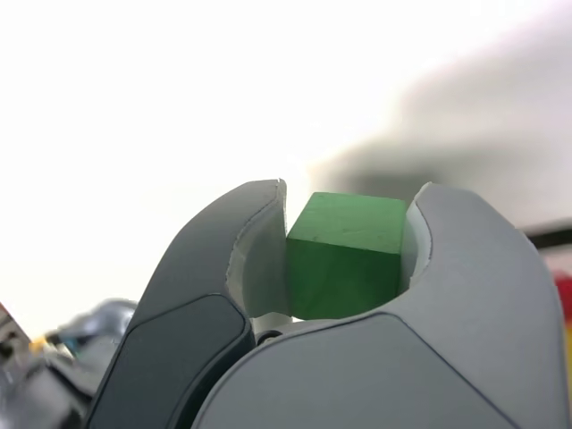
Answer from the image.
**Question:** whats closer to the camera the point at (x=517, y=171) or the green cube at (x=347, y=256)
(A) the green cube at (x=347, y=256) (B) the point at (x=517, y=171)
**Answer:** A

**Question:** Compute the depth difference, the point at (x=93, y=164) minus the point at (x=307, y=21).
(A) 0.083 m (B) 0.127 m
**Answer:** A

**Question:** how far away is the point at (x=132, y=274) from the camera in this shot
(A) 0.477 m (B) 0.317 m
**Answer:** B

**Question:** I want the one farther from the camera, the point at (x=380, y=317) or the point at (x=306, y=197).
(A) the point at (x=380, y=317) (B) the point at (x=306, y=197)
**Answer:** B

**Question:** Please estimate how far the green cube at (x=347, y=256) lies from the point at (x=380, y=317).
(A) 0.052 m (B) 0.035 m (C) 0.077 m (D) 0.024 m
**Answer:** A

